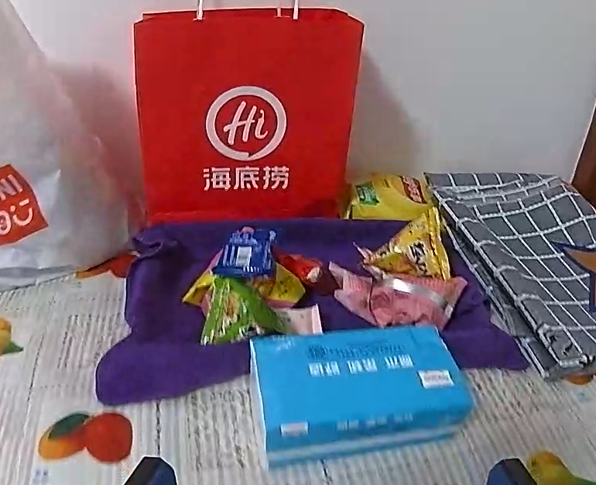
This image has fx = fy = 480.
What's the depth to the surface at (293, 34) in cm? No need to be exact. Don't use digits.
forty-five centimetres
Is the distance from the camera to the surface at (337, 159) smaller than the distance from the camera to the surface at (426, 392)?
nope
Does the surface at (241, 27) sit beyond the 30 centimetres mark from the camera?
yep
